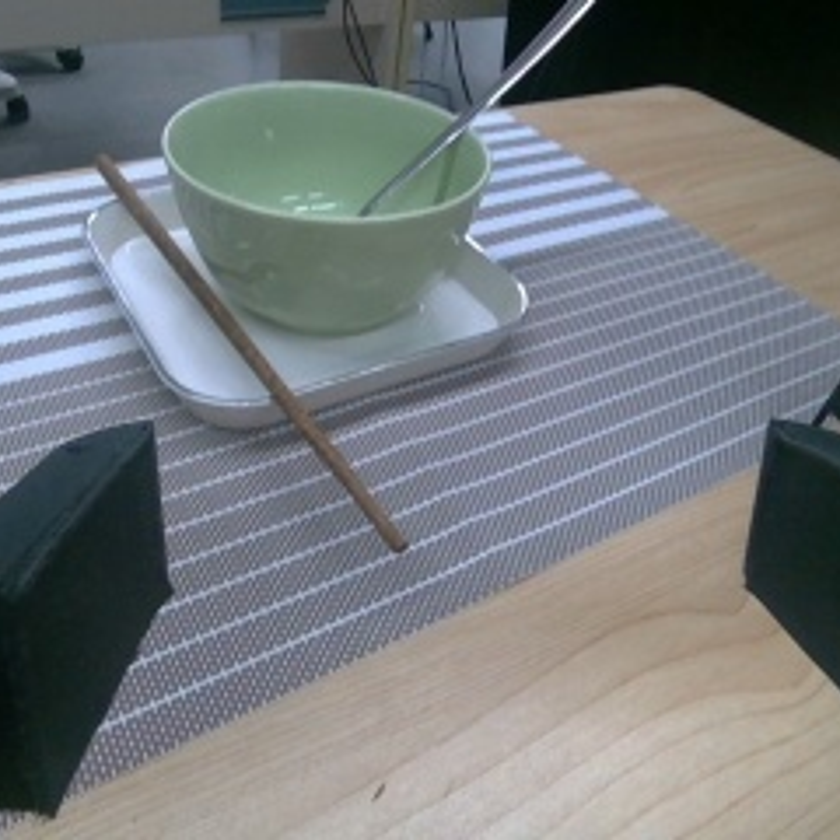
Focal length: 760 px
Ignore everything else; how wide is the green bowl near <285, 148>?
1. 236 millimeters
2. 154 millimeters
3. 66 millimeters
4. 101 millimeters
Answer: 4
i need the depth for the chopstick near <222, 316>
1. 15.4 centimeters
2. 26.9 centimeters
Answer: 2
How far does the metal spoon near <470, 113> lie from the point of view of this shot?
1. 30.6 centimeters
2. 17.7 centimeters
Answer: 1
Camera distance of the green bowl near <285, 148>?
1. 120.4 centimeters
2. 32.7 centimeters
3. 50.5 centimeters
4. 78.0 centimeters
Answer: 2
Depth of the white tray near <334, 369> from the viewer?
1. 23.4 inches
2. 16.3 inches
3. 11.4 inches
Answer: 3
